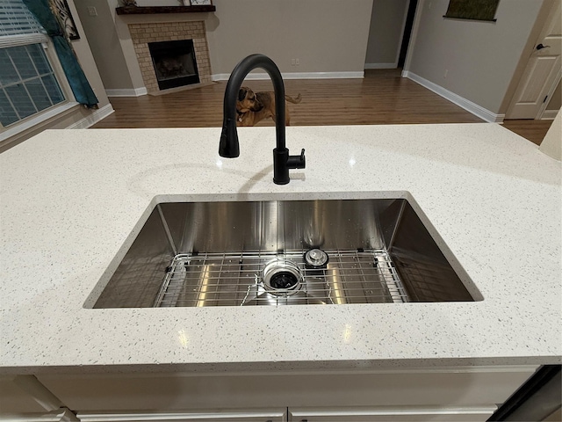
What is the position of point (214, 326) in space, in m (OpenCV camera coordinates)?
(-0.10, 0.17, 0.43)

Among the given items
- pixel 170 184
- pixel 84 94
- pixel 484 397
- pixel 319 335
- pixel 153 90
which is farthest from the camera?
pixel 153 90

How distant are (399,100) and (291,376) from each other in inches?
185

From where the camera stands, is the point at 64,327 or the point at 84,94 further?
the point at 84,94

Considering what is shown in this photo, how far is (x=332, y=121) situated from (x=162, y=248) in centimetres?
323

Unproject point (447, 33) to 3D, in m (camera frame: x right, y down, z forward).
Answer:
(2.47, -2.62, 4.26)

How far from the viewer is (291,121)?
358 centimetres

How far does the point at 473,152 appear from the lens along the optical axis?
2.95ft

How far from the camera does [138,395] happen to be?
48cm

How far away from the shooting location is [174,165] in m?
0.87

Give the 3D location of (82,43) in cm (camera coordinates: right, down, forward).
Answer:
(-249, -210, 361)

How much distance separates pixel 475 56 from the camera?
367 cm

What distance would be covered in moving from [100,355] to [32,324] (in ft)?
0.44

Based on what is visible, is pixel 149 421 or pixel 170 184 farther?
pixel 170 184

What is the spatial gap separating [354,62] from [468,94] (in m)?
2.33

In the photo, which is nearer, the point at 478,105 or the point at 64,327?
the point at 64,327

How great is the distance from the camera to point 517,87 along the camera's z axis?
3.24 m

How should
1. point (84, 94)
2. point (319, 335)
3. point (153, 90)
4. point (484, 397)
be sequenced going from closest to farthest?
point (319, 335)
point (484, 397)
point (84, 94)
point (153, 90)

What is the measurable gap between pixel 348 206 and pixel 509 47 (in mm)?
3757

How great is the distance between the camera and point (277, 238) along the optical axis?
0.87m

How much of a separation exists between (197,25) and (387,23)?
4110mm

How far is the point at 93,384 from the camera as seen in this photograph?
0.45m

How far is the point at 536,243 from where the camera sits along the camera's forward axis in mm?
557
